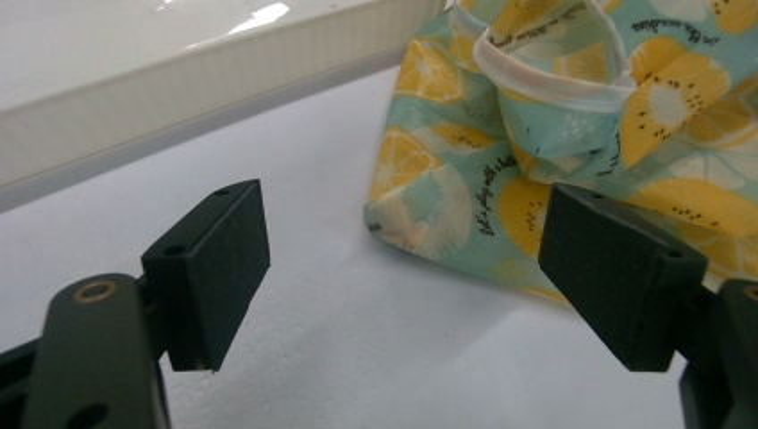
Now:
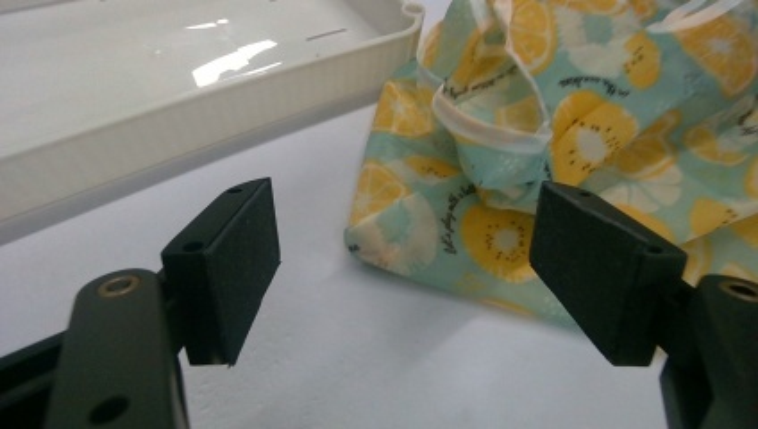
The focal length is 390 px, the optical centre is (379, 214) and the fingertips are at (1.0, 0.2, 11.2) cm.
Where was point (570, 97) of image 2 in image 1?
[644, 44]
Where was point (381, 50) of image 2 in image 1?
[405, 4]
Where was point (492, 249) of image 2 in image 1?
[535, 230]
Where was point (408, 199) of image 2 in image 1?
[438, 171]
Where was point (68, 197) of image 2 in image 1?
[57, 167]
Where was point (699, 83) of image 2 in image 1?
out of view
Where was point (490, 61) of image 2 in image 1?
[540, 4]
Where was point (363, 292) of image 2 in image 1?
[386, 277]
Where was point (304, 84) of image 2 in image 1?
[319, 41]
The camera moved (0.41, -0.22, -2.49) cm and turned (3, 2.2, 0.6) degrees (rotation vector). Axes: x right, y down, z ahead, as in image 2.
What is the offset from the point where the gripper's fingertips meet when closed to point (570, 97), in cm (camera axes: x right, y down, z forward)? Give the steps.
Same point in image 1: (644, 44)
Lens distortion: small
Corrected for the turn = (644, 44) rotated by (-3, -2.2, -0.6) degrees = (616, 69)
Parallax in x = 616 - 570 = 46 px
Pixels from centre = 616 - 379 = 237 px
Depth = (focal length * move right - pixels from centre * move ahead) / parallax = (390 * 0.41 - 237 * (-2.49)) / 46 = (159.9 - (-590.13)) / 46 = 750.03 / 46 = 16.3 cm
Right of the camera ~ 8.1 cm
Down from the camera ~ -5.0 cm
Offset = (right, down, depth) - fingertips = (8.1, -5.0, 16.3) - (1.0, 0.2, 11.2) = (7.1, -5.2, 5.1) cm
Between the fingers? no
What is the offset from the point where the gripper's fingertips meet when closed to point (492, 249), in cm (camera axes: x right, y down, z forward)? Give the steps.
Same point in image 1: (535, 230)
Lens distortion: small
Corrected for the turn = (535, 230) rotated by (-3, -2.2, -0.6) degrees = (519, 249)
Parallax in x = 519 - 492 = 27 px
Pixels from centre = 519 - 379 = 140 px
Depth = (focal length * move right - pixels from centre * move ahead) / parallax = (390 * 0.41 - 140 * (-2.49)) / 27 = (159.9 - (-348.6)) / 27 = 508.5 / 27 = 18.8 cm
Right of the camera = (x - centre x) * depth / focal length = (492 - 379) * 18.8 / 390 = 5.4 cm
Down from the camera = (y - centre y) * depth / focal length = (249 - 214) * 18.8 / 390 = 1.7 cm
Offset = (right, down, depth) - fingertips = (5.4, 1.7, 18.8) - (1.0, 0.2, 11.2) = (4.4, 1.5, 7.6) cm
Between the fingers? no
